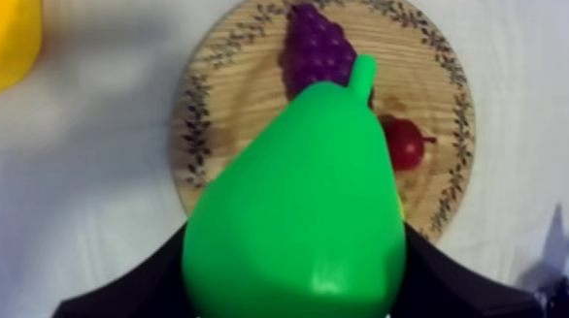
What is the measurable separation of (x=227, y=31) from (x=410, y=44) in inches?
7.70

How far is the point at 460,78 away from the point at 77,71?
41.4 cm

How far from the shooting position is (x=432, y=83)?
393 mm

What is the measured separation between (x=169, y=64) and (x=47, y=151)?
0.491 feet

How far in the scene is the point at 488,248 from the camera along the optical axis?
1.468 feet

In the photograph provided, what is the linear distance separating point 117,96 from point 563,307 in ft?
2.274

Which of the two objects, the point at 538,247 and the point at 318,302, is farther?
the point at 538,247

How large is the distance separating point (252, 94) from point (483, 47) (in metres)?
0.300

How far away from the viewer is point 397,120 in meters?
0.365

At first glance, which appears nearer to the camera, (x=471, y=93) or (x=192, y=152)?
(x=192, y=152)

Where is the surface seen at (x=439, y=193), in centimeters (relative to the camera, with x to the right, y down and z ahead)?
(18.0, 4.0, 41.0)

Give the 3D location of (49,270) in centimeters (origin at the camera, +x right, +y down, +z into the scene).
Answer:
(-24.8, 11.8, 32.6)

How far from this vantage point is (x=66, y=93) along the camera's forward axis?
31.2 cm

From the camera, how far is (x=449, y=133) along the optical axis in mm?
405

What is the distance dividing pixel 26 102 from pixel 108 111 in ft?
0.297

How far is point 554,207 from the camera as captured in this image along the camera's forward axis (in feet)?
1.563

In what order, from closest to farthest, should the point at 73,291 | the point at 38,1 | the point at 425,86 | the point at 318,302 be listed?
the point at 318,302, the point at 38,1, the point at 73,291, the point at 425,86

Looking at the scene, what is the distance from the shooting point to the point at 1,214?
306 mm

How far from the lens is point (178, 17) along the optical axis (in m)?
0.327

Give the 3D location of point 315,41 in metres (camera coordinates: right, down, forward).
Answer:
(0.027, -0.106, 0.324)

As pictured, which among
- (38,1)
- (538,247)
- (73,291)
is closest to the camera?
(38,1)

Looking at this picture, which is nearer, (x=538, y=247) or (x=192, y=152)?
(x=192, y=152)

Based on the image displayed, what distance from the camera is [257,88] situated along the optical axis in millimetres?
352
